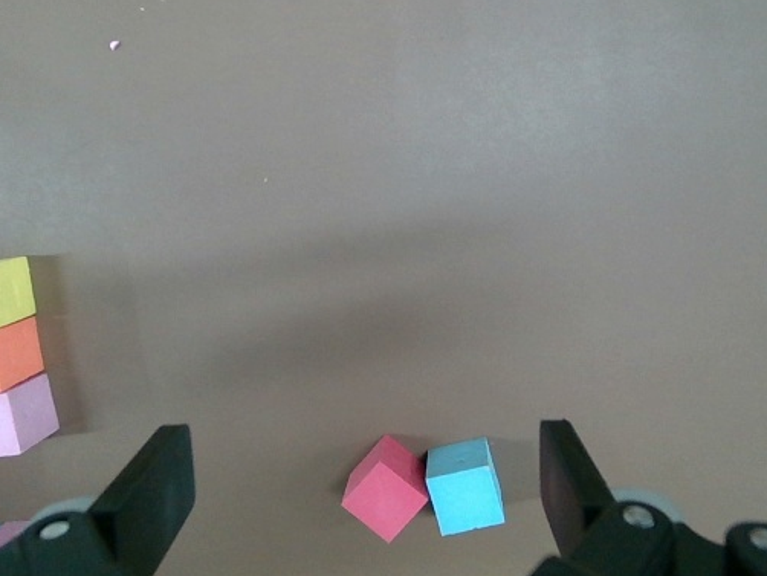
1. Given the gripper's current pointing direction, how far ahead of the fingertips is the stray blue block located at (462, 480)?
0.361 m
